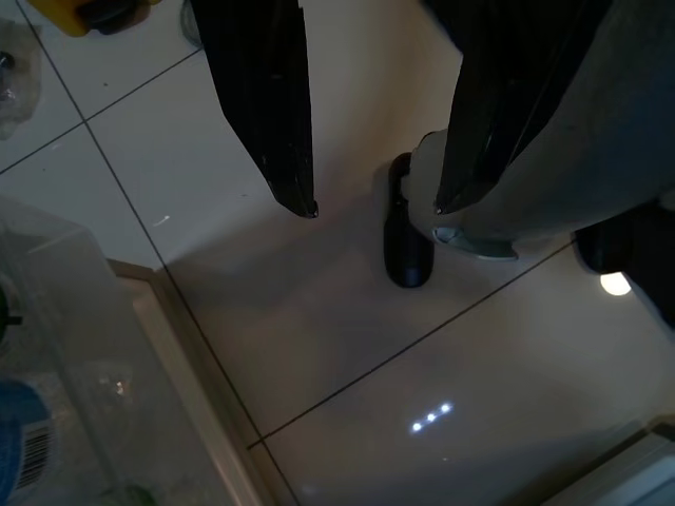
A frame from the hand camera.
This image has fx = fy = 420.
depth reading for point x=463, y=237:
11.2 inches
distant one of point x=160, y=93, point x=629, y=490:
point x=160, y=93
Euclidean point x=463, y=237–point x=160, y=93:
22.9 inches
viewer distance to point x=199, y=333:
24.1 inches
straight-line distance point x=629, y=490 to point x=151, y=57:
35.0 inches
